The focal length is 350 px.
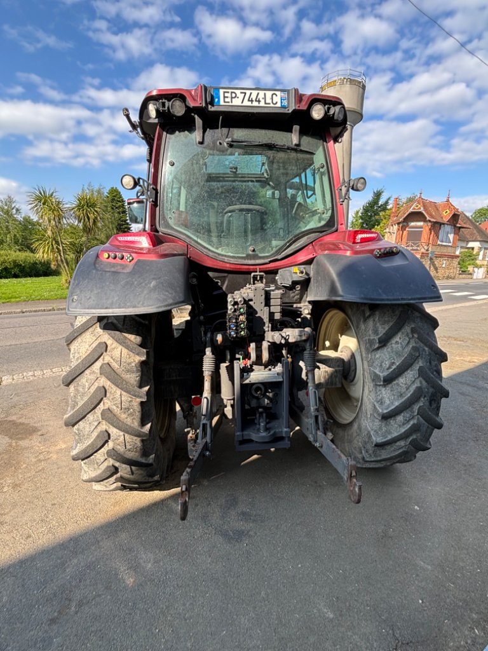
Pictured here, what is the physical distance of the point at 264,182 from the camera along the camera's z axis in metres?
2.75

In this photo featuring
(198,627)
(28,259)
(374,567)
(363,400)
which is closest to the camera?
(198,627)

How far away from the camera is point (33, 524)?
2.24m

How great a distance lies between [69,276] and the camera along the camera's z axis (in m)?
20.0

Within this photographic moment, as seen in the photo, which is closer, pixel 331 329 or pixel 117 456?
pixel 117 456

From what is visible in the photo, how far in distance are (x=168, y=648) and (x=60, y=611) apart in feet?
1.89

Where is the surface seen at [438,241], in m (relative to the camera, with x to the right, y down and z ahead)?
(22.42, -9.69, 40.59)

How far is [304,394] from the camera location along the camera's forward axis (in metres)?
2.49

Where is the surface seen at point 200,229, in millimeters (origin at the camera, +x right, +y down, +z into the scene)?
(-329, -728, 2668)

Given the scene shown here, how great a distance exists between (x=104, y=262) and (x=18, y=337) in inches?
276

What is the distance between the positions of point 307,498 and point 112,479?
1.30m

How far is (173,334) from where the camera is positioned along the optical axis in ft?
9.66

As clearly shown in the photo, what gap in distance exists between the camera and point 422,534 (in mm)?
2141

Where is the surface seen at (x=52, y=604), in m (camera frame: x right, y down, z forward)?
(-0.93, 1.35, 1.71)

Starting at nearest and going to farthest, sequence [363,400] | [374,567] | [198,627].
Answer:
[198,627], [374,567], [363,400]

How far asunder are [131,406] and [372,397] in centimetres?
144

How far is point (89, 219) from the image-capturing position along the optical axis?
19.2 m

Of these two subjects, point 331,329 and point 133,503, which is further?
point 331,329

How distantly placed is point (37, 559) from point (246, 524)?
3.93ft

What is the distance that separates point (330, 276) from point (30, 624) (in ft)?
7.61

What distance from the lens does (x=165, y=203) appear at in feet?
8.90

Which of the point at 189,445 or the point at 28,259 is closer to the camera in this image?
the point at 189,445

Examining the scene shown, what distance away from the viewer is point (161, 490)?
2.55m
